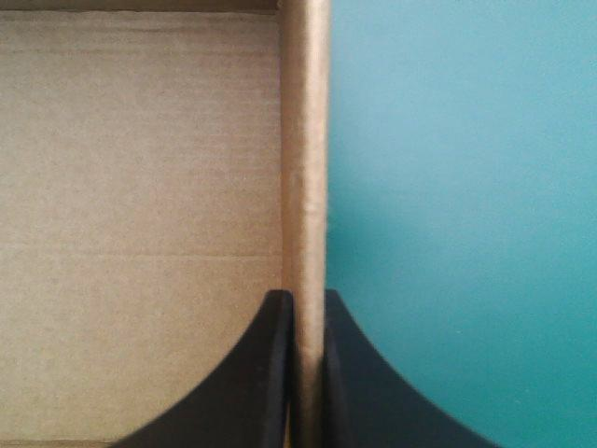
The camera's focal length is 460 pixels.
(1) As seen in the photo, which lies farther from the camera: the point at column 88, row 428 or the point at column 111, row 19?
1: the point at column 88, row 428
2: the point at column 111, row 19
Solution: 1: the point at column 88, row 428
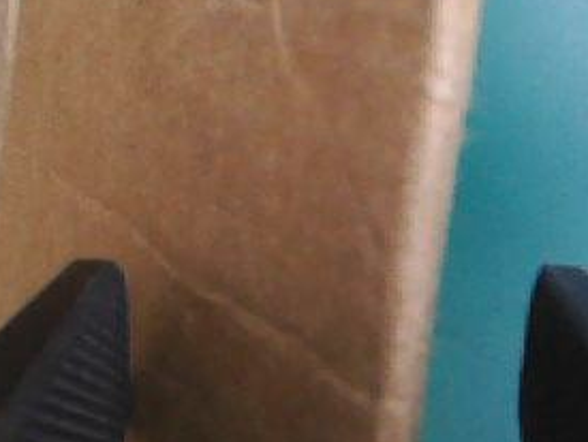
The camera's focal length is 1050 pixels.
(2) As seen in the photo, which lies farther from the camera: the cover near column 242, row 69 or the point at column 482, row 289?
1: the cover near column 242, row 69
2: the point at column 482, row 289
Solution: 2: the point at column 482, row 289
